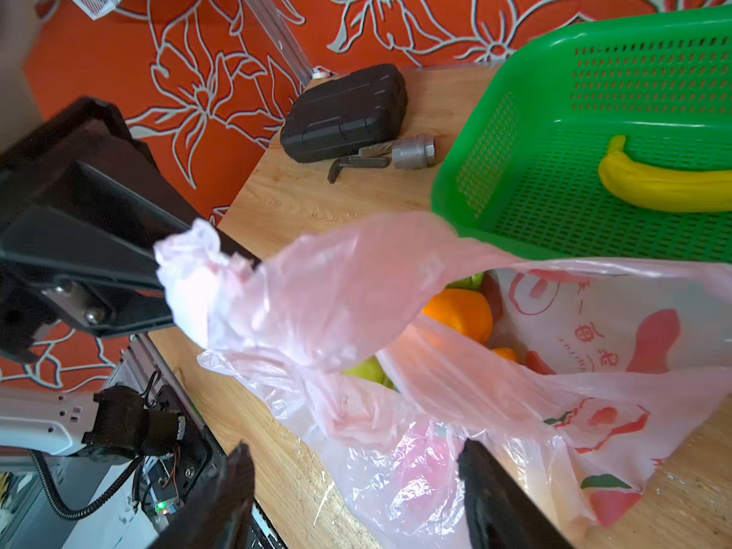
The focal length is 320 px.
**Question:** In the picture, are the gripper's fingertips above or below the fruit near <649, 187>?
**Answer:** below

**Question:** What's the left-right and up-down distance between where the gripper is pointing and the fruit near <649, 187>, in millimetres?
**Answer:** right 281 mm, then up 24 mm

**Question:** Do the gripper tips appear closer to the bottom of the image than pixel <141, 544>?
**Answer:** no

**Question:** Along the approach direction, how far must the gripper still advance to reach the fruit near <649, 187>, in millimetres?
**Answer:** approximately 256 mm

